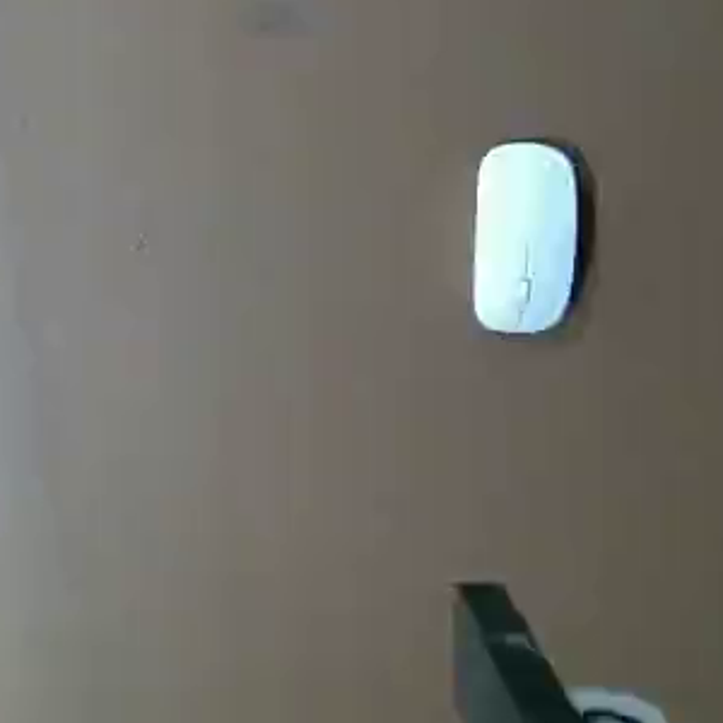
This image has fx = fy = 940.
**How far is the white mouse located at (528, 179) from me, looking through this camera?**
53.9 centimeters

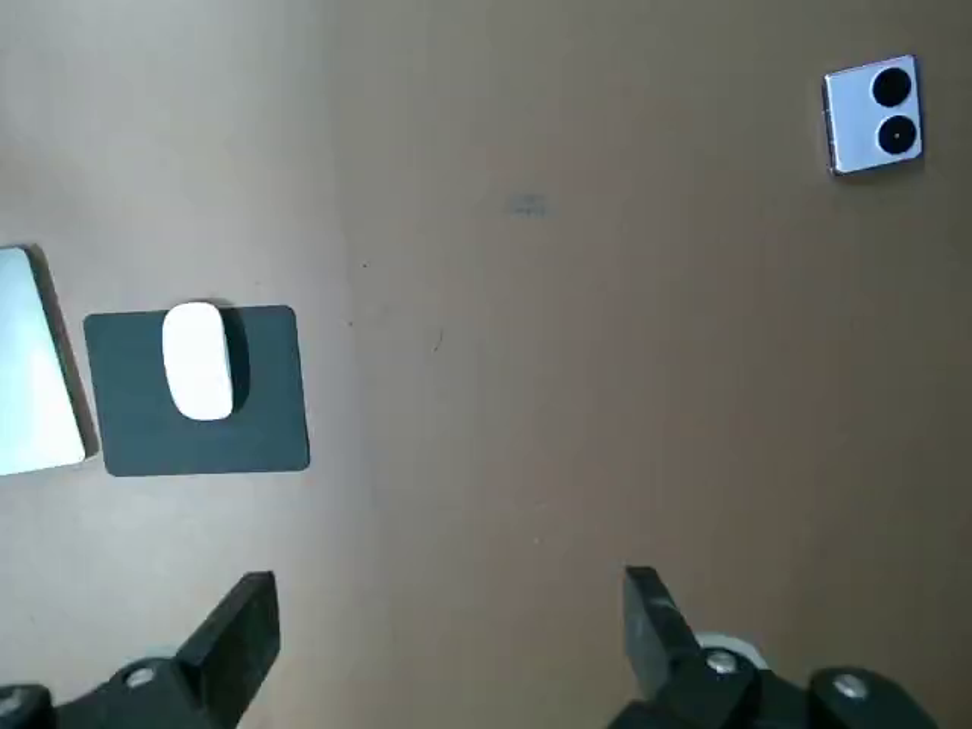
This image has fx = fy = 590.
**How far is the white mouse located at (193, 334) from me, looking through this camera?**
55.0 centimeters

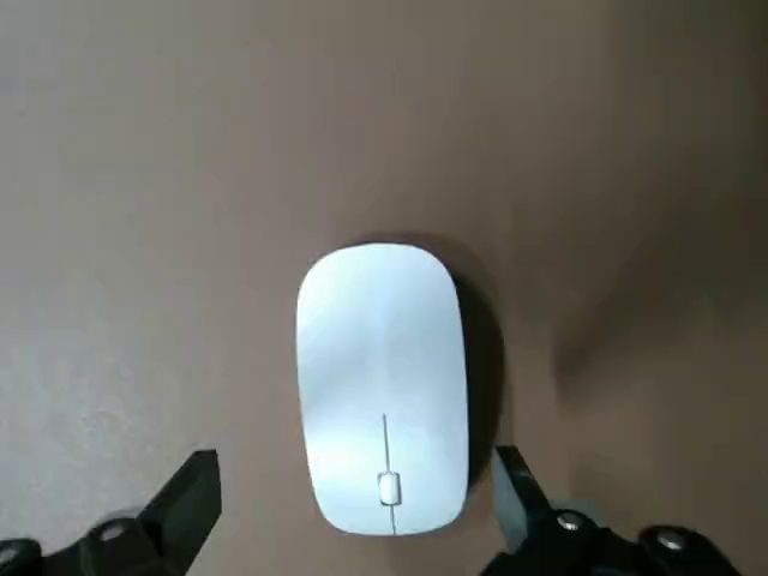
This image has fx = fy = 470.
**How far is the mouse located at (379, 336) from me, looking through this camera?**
15.9 centimeters

